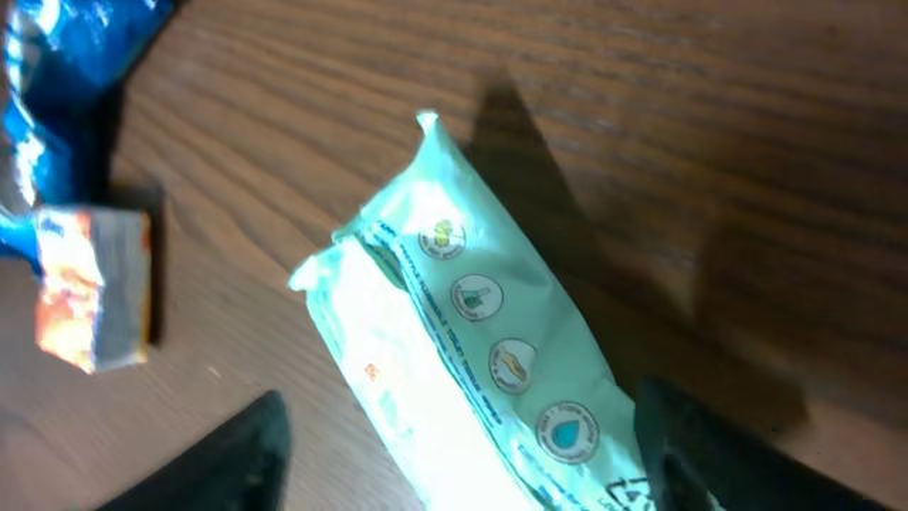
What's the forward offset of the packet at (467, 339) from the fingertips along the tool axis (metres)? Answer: About 0.020 metres.
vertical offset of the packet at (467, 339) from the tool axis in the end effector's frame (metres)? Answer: Just 0.006 metres up.
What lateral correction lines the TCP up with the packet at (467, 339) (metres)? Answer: Estimate: 0.004 metres right.
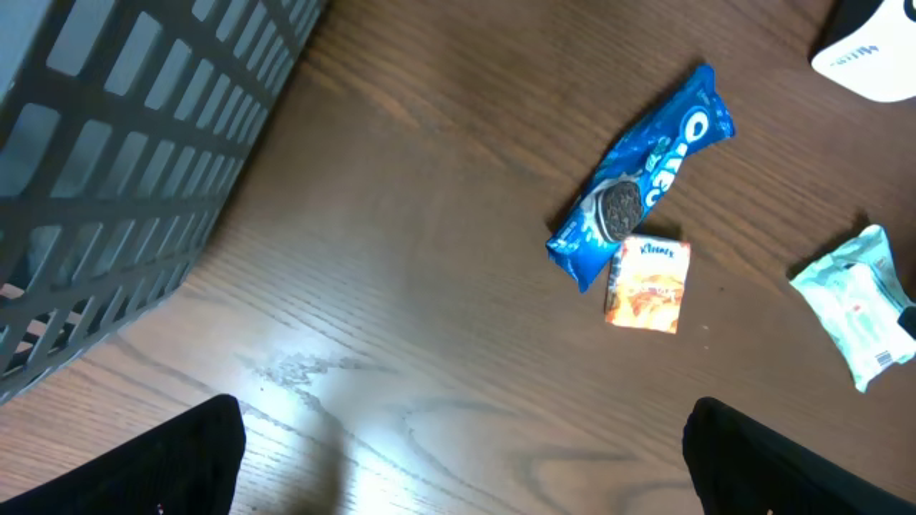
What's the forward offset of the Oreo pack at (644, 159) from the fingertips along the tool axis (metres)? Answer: About 0.276 metres.
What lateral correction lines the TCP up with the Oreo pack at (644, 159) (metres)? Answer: Estimate: 0.139 metres right.
